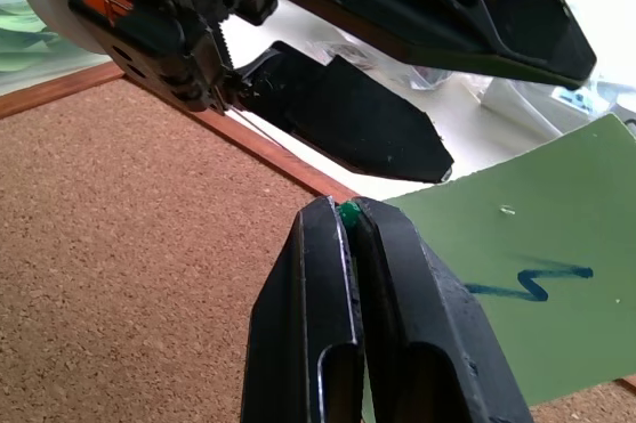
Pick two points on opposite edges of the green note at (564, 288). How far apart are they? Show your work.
Physical size ≈ 5.3 cm
Edge pixels: (514, 159), (600, 381)
Size in the image = √((600 - 514)² + (381 - 159)²) = 238 px
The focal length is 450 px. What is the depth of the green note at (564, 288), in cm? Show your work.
Depth = focal length · physical size / size in the image = 450 · 5.3 / 238 = 10.0 cm
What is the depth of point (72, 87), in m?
0.28
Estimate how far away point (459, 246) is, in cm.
10.9
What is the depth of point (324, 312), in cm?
6.2
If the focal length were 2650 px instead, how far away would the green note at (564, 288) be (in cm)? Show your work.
Depth = focal length · physical size / size in the image = 2650 · 5.3 / 238 = 59.0 cm
